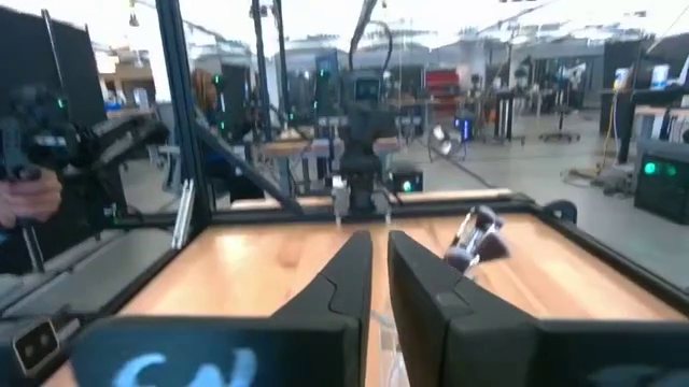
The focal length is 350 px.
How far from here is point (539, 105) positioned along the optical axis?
4843mm

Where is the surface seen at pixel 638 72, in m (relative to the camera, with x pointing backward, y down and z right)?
(-3.734, -1.310, 3.163)

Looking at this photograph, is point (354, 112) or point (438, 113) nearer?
point (354, 112)

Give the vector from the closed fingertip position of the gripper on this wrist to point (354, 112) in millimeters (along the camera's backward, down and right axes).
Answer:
(-507, -162, 8)

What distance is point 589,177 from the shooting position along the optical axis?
373.4cm

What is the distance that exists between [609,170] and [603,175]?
19.4 cm

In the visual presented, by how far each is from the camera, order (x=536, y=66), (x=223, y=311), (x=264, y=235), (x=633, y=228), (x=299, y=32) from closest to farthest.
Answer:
(x=223, y=311), (x=264, y=235), (x=633, y=228), (x=299, y=32), (x=536, y=66)

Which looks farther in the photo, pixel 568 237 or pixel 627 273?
pixel 568 237

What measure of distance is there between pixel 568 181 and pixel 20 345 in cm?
425.8

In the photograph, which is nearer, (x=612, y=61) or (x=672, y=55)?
(x=672, y=55)

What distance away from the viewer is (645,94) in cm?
358.7

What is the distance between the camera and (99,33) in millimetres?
3701

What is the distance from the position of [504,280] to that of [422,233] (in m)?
0.21

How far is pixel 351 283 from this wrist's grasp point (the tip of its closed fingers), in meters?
0.04

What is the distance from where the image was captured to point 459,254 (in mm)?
332

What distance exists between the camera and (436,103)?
4.73 meters

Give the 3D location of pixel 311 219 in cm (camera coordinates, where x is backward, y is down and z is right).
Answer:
(-84.6, 6.1, -7.7)

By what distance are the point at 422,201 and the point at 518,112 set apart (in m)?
4.68

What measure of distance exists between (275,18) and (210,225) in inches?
134.92

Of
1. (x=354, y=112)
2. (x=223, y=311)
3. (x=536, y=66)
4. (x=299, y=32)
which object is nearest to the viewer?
(x=223, y=311)

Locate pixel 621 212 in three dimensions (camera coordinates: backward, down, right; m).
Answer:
(-2.945, 0.150, 2.349)

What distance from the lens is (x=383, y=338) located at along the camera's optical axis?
1.277 feet

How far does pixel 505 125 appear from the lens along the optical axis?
491.0 centimetres

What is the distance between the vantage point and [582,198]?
329.7 cm

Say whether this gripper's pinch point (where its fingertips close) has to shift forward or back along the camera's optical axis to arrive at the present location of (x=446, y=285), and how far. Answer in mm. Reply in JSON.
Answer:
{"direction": "back", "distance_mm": 38}

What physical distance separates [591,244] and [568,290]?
15.7 centimetres

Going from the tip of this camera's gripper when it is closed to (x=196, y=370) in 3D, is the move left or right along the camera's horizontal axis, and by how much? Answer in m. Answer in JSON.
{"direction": "left", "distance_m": 0.026}
